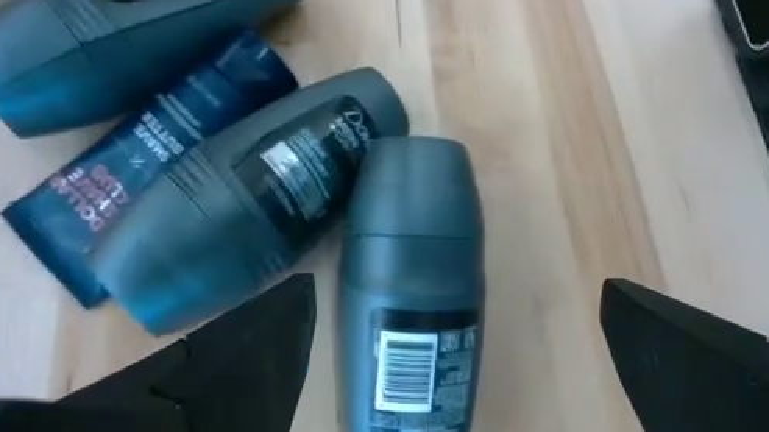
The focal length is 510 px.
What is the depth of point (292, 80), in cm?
17.3
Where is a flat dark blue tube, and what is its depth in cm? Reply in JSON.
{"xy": [147, 150], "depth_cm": 16.0}
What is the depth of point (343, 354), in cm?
14.5
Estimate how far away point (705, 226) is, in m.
0.200
